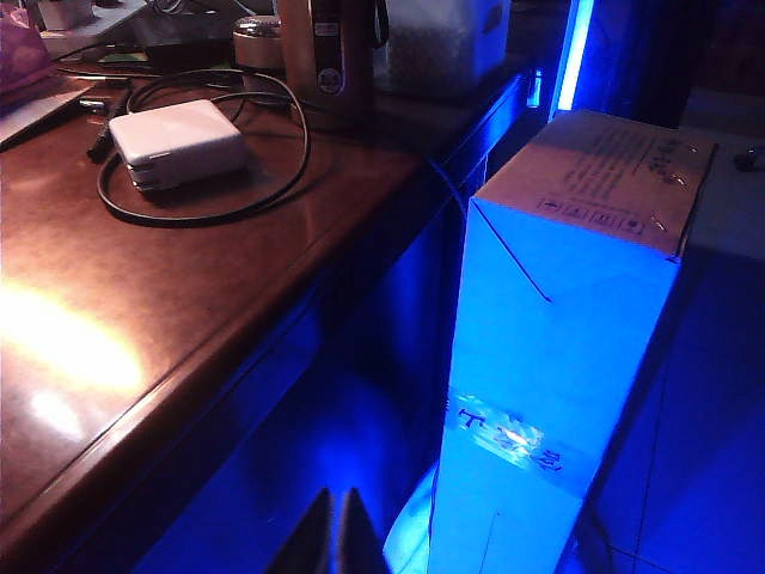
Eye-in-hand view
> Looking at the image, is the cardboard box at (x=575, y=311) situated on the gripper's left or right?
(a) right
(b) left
a
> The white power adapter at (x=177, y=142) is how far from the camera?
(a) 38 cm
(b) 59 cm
a
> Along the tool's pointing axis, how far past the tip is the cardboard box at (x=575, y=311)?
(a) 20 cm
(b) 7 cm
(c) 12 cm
a
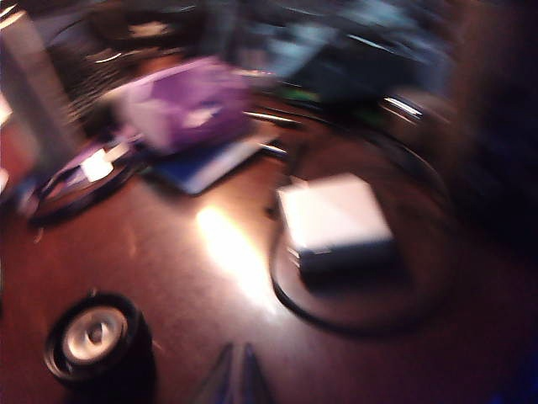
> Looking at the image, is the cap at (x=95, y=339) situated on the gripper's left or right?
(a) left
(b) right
a
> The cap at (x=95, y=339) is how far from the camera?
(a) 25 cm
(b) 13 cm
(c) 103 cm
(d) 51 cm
a
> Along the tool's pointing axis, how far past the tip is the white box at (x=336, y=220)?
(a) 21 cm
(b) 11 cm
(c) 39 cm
a
